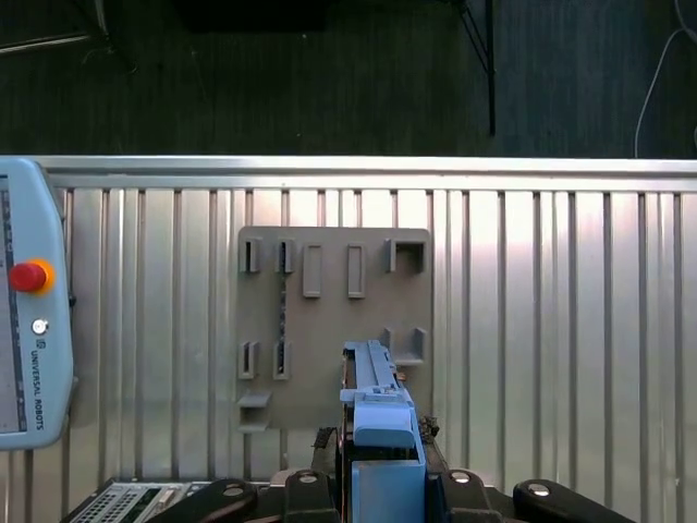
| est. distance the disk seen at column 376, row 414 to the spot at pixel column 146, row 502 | 0.392 m |
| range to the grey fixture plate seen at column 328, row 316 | 0.461 m |
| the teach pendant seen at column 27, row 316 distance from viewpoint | 0.426 m |
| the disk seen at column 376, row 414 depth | 0.130 m |
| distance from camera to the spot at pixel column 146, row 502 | 0.411 m |
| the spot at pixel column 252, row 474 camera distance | 0.465 m |
